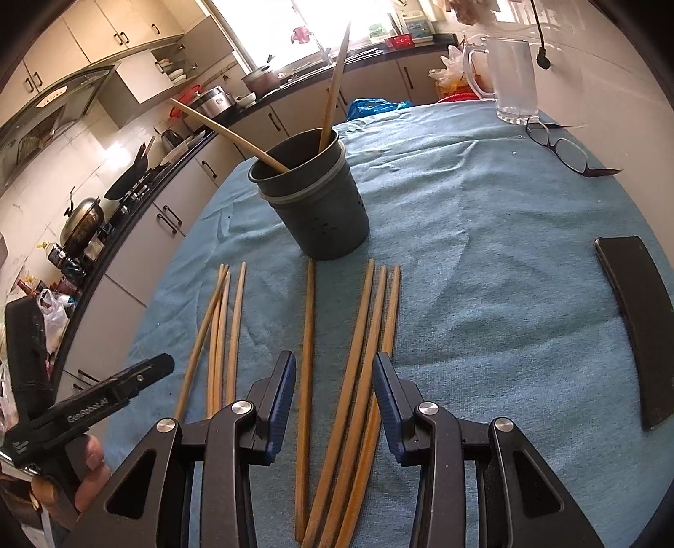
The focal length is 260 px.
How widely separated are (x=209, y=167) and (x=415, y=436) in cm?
152.9

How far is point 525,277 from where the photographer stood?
15.4 centimetres

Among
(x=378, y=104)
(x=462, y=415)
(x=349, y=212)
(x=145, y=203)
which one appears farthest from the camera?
(x=145, y=203)

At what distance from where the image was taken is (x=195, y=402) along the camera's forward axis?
0.685ft

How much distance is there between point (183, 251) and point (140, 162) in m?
1.030

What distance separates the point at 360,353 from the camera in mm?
175

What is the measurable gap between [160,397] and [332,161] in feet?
0.973

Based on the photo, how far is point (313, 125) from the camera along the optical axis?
1.261m

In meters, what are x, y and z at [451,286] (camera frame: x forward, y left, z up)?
(0.178, -0.089, 0.004)

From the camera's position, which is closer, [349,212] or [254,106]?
[349,212]

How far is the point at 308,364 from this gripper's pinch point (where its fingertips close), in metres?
0.061

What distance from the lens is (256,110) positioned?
1.193 m

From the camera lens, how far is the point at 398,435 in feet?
0.227

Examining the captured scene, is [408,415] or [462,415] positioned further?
[462,415]

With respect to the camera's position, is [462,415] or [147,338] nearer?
[462,415]

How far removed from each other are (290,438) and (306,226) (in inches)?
6.51

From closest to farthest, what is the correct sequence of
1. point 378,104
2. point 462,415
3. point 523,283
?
point 462,415 < point 523,283 < point 378,104

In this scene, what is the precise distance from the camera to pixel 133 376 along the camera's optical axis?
5.60 inches

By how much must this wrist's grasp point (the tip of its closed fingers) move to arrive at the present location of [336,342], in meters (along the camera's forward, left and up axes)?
(0.062, -0.002, -0.002)

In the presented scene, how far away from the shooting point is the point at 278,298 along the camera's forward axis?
0.799ft

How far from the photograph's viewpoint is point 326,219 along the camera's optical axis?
0.676 ft

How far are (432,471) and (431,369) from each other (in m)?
0.109

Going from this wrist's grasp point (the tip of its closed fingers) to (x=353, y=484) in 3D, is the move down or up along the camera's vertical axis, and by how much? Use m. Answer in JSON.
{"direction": "down", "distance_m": 0.077}

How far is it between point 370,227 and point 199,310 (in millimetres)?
219

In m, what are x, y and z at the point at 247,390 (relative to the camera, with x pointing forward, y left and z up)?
(0.196, 0.070, -0.083)

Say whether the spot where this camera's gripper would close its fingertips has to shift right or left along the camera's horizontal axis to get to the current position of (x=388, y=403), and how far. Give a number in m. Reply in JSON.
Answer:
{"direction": "right", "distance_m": 0.019}

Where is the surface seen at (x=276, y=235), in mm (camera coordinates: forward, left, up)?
(304, 68, 67)
